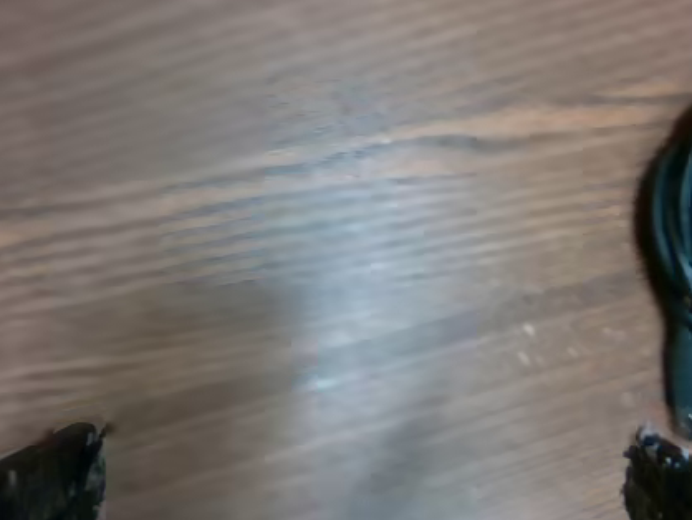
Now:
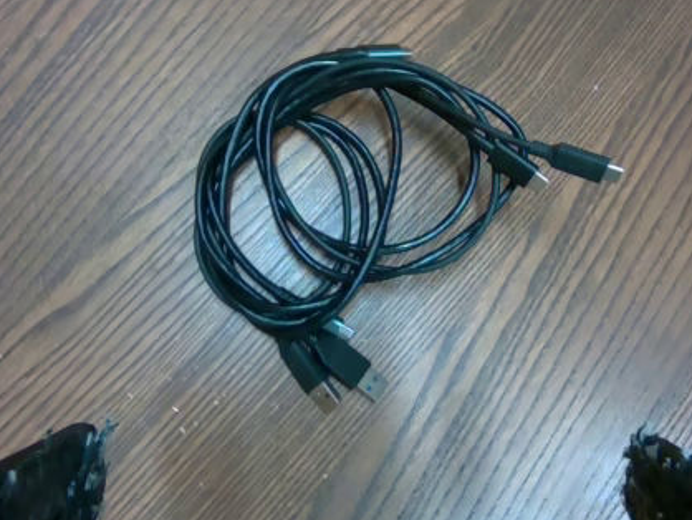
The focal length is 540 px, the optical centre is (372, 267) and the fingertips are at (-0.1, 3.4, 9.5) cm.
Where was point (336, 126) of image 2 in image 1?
out of view
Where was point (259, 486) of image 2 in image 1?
[562, 473]
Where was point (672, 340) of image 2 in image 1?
out of view
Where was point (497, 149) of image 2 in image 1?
out of view
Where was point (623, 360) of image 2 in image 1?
out of view
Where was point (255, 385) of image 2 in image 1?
[619, 359]
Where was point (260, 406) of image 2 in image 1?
[613, 386]
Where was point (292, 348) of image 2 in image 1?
out of view
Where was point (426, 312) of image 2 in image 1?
out of view
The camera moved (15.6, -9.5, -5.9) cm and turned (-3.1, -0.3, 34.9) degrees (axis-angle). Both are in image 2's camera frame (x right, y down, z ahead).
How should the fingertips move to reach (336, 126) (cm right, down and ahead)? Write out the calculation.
Match in image 1: out of view, so can't triangulate
Depth: about 28.4 cm
Right of the camera = (x - centre x) * depth / focal length = (336 - 372) * 28.4 / 540 = -1.9 cm
Down from the camera = (y - centre y) * depth / focal length = (126 - 267) * 28.4 / 540 = -7.4 cm
Offset = (right, down, depth) - fingertips = (-1.9, -7.4, 28.4) - (-0.1, 3.4, 9.5) = (-1.8, -10.8, 18.9) cm
Between the fingers? no
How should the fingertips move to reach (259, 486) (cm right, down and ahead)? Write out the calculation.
Match in image 1: (562, 473)
Lens distortion: small
Corrected for the turn = (562, 473) rotated by (3.1, 0.3, -34.9) degrees = (637, 298)
Parallax in x = 637 - 259 = 378 px
Pixels from centre = 637 - 372 = 265 px
Depth = (focal length * move right - pixels from centre * move ahead) / parallax = (540 * 15.6 - 265 * (-5.9)) / 378 = (8424 - (-1563.5)) / 378 = 9987.5 / 378 = 26.4 cm
Right of the camera = (x - centre x) * depth / focal length = (259 - 372) * 26.4 / 540 = -5.5 cm
Down from the camera = (y - centre y) * depth / focal length = (486 - 267) * 26.4 / 540 = 10.7 cm
Offset = (right, down, depth) - fingertips = (-5.5, 10.7, 26.4) - (-0.1, 3.4, 9.5) = (-5.4, 7.3, 16.9) cm
Between the fingers? no
